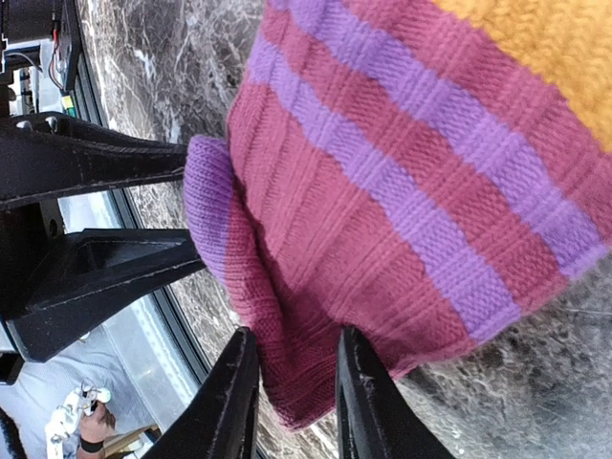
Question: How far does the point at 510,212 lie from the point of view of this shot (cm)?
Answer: ~4.5 centimeters

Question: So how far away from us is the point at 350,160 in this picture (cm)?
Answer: ~6.4 centimeters

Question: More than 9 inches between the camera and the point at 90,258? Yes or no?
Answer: no

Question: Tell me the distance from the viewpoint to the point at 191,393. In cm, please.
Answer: ~23.4 centimeters

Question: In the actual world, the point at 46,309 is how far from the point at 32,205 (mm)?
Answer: ~49 millimeters

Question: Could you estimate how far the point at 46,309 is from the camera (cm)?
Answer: ~7.4 centimeters

